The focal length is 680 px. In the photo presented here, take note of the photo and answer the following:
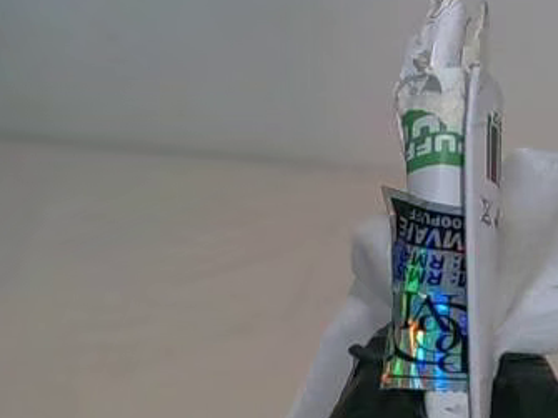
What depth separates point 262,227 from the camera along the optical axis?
0.87 metres

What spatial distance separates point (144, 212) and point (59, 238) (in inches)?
4.25

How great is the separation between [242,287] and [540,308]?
0.69 meters

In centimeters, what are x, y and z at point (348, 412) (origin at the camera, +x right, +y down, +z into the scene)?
(0.8, 2.2, 7.2)

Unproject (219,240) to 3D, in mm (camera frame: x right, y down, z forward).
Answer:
(-72, 40, 853)

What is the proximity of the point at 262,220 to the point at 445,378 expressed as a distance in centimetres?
81.0

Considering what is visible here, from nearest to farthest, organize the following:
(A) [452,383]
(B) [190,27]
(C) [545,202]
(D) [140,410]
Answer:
(A) [452,383]
(C) [545,202]
(D) [140,410]
(B) [190,27]

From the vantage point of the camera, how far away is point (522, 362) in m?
0.08

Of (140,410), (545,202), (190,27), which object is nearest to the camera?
(545,202)

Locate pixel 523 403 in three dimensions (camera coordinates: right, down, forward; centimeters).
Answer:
(2.7, 2.1, 7.0)

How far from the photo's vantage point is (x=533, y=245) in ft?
0.33

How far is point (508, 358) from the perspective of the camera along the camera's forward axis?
8.2 centimetres

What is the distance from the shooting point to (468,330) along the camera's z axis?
75 mm

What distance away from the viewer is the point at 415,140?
0.09 m

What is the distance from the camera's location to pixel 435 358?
0.243 feet

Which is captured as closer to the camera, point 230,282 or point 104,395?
point 104,395

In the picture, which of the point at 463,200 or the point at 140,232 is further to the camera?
the point at 140,232

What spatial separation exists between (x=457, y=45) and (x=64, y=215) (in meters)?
0.88

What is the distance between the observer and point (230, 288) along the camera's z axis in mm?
776

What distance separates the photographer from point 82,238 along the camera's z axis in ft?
2.89

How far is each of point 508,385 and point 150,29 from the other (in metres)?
0.99

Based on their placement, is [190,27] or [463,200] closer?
[463,200]

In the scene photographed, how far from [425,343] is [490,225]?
0.02 metres
